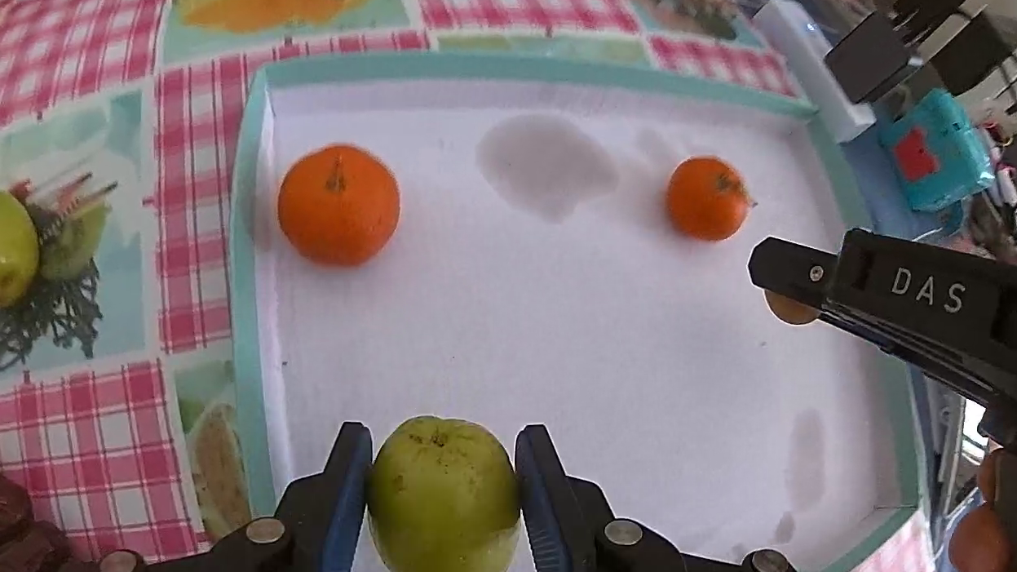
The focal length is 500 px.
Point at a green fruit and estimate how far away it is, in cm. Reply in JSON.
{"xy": [444, 490], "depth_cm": 9.6}
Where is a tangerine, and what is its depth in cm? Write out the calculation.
Location: (340, 203)
Edges: (277, 205), (399, 205)
Size in pixels = 399 − 277 = 122 px
Actual size ≈ 3.8 cm
Depth = focal length × actual size ÷ size in pixels = 500 × 3.8 ÷ 122 = 15.6 cm
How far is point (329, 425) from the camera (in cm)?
15.4
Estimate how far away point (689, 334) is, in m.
0.184
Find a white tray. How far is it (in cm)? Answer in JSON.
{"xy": [725, 427], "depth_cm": 17.6}
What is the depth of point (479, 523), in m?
0.096
